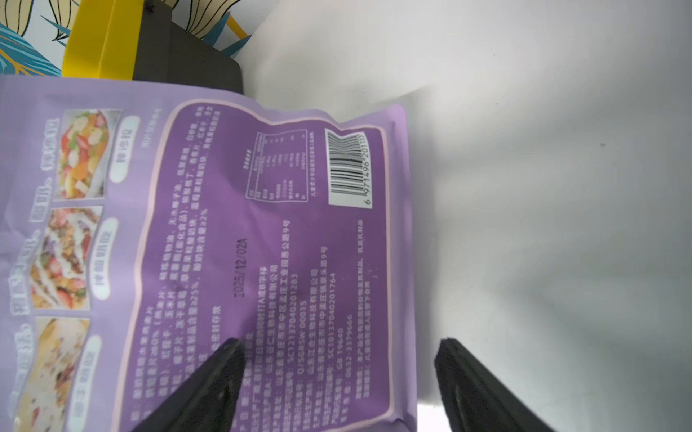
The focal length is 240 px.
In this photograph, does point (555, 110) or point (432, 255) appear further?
point (432, 255)

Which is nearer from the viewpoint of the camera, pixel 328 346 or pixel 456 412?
pixel 456 412

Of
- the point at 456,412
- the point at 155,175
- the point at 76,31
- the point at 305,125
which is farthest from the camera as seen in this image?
the point at 76,31

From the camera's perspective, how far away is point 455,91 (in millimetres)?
143

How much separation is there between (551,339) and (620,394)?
0.022 metres

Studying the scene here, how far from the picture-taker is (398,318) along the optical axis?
12.0 centimetres

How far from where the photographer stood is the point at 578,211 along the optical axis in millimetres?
100

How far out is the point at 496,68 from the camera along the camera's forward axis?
0.422ft

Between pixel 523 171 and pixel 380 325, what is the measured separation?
0.314 ft

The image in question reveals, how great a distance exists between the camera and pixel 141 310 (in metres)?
0.094

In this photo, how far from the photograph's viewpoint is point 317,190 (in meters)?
0.116

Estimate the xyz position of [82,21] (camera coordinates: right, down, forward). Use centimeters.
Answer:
(-26.7, -18.4, 25.0)

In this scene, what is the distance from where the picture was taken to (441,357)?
0.094m

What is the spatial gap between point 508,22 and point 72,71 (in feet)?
1.206

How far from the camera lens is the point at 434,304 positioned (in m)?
0.137

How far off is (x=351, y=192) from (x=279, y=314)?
0.061 m

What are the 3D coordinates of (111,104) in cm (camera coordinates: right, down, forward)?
(-10.3, -4.5, 10.9)

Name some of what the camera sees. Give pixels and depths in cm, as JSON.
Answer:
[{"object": "yellow toolbox", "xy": [101, 37], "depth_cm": 25.1}]
